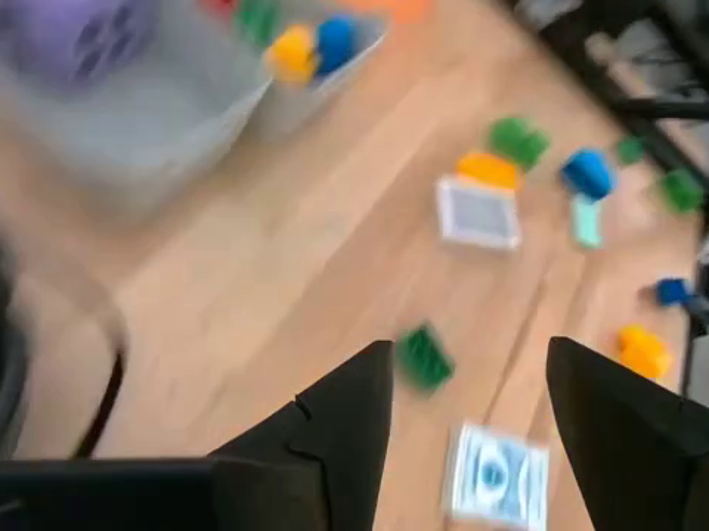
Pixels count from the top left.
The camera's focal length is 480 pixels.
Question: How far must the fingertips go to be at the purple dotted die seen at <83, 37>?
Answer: 13.2 inches

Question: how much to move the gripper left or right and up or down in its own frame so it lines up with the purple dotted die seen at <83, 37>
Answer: 8.8 inches left, 3.6 inches up

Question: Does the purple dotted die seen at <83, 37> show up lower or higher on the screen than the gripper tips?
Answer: higher

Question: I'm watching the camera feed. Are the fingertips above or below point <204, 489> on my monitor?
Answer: above

